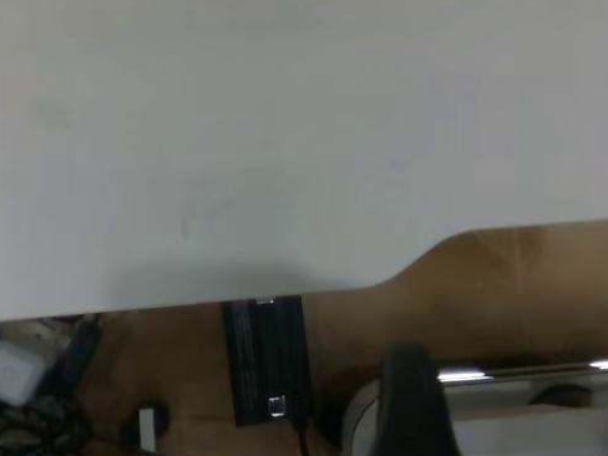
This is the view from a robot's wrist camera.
[request] Between the surface at [30, 115] and the surface at [503, 285], how far is it, in centimeters? Reply in plain English.
[reply] Straight-line distance, the surface at [503, 285] to the surface at [30, 115]: 98.6 cm.
[request] Distance of the surface at [503, 330] from the lens, in centimeters? Reply in plain English.
[reply] The z-distance from the camera to the surface at [503, 330] is 123.6 cm.
[request] If I'm looking through this camera, how far away is the surface at [503, 285], in centimeters? Reply in plain English.
[reply] The surface at [503, 285] appears at a camera distance of 123.8 cm.
[request] How far is the surface at [202, 9] from me, looking through this camera, in centimeters? Reply in plain English.
[reply] The camera sees the surface at [202, 9] at a depth of 38.2 cm.
[request] between the surface at [262, 369] and the surface at [5, 285] which is further from camera
Reply in plain English.
[reply] For the surface at [262, 369] versus the surface at [5, 285], the deeper object is the surface at [262, 369].
[request] How far is the surface at [548, 157] from me, looking through this camera, in centimeters? Reply in plain English.
[reply] Along the camera's viewing axis, the surface at [548, 157] is 39.1 cm out.
